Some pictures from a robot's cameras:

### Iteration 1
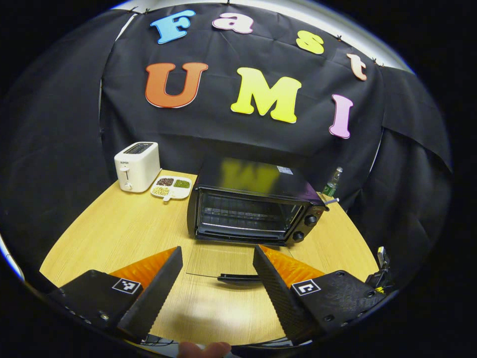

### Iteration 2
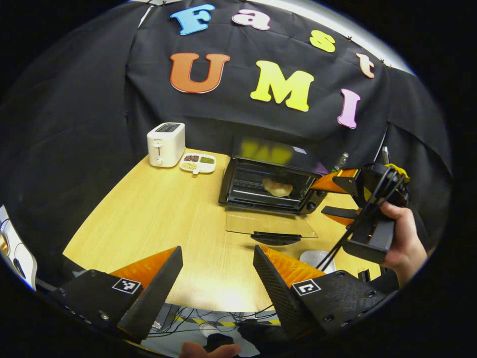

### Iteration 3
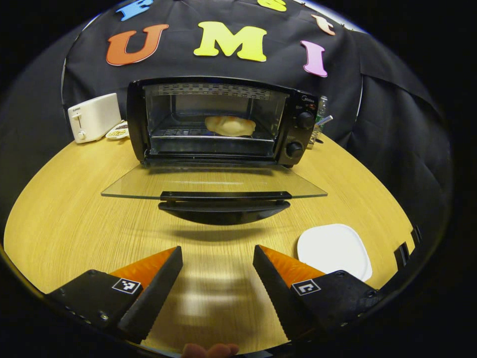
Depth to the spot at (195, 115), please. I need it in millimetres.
Around 404 millimeters
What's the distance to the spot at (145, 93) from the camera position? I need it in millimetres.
Around 186 millimeters
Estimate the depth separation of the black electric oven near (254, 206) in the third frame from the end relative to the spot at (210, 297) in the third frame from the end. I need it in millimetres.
Around 241 millimeters
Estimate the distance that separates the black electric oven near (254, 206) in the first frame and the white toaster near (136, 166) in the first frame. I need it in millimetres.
Around 409 millimeters
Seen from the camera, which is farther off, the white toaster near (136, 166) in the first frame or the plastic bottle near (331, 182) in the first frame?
The plastic bottle
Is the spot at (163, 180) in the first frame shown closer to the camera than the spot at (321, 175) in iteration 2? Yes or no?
No
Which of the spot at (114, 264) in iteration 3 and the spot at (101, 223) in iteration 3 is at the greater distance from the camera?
The spot at (101, 223) in iteration 3
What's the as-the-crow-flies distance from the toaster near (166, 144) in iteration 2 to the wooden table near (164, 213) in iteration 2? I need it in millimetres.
Around 287 millimeters
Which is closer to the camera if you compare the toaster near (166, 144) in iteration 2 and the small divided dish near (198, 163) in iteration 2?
The toaster
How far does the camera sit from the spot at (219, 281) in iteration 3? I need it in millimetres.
Around 133 millimeters
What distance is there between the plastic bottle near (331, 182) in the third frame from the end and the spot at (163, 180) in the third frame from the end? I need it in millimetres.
Around 719 millimeters
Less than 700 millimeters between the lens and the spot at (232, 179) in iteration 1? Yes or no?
Yes
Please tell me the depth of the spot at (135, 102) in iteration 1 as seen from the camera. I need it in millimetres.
Around 570 millimeters
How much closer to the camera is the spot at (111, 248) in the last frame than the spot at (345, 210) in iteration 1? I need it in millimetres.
841 millimeters
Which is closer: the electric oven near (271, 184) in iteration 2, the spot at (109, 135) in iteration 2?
The electric oven near (271, 184) in iteration 2
